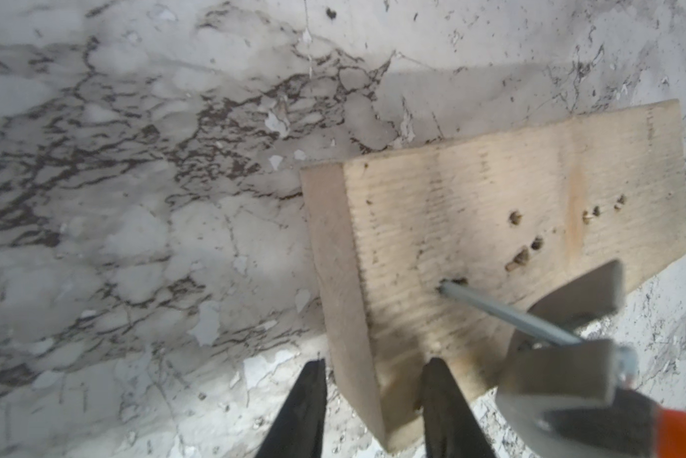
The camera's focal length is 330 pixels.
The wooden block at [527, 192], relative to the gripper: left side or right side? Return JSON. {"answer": "right"}
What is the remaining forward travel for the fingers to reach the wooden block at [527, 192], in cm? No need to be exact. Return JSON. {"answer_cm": 4}
